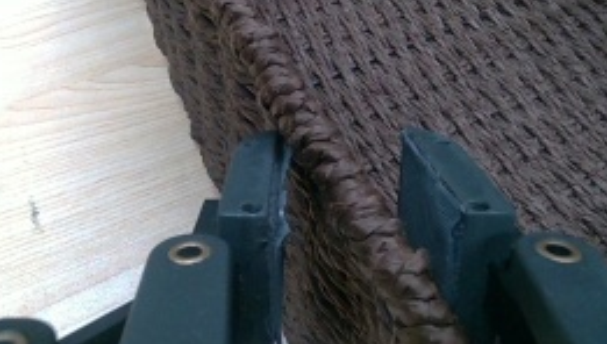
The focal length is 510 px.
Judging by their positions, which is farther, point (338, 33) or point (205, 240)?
point (338, 33)

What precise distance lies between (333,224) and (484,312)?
0.028 m

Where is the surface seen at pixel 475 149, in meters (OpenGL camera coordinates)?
(0.073, 0.010, -0.217)

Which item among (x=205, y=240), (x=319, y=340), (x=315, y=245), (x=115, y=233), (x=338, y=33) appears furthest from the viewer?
(x=338, y=33)

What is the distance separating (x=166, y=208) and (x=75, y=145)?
56 mm

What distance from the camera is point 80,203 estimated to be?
21.3 cm

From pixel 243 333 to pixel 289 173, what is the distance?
3.4 cm

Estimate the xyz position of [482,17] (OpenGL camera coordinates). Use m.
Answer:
(0.094, 0.081, -0.263)

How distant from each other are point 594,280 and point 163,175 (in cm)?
18.6

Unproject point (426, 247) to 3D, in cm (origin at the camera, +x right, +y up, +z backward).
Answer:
(2.1, -1.3, -8.6)

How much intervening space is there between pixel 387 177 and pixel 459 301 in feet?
0.427

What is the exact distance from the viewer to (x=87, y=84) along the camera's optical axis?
24.7 cm

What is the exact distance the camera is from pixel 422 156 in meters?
0.092

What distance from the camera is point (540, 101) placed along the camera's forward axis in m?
0.235

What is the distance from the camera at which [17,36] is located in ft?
0.861

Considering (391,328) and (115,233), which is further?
(115,233)

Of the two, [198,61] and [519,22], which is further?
[519,22]

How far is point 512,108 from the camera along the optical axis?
23.2cm

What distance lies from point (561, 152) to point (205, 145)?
15.3 cm

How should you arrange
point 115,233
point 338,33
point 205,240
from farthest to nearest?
point 338,33, point 115,233, point 205,240

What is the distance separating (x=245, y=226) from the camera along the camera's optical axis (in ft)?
0.244

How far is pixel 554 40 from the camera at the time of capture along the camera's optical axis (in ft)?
0.839

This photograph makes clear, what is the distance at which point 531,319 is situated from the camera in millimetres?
65
